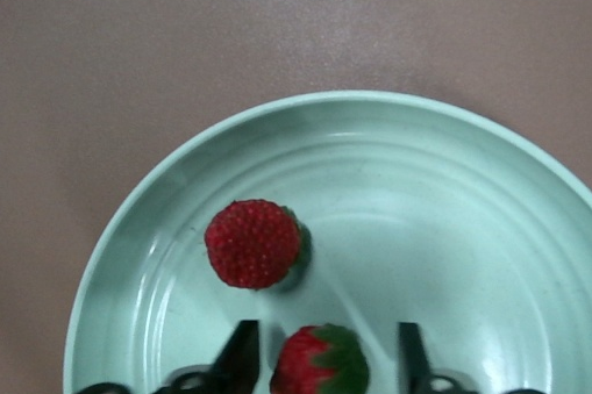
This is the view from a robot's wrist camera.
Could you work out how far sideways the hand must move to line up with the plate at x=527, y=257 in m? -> With respect to the gripper tips, the lateral displacement of the plate at x=527, y=257 is 0.069 m to the right.
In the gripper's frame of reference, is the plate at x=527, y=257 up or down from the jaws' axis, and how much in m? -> Looking through the wrist camera, the vertical separation between the gripper's forward line and the plate at x=527, y=257 is 0.041 m up.
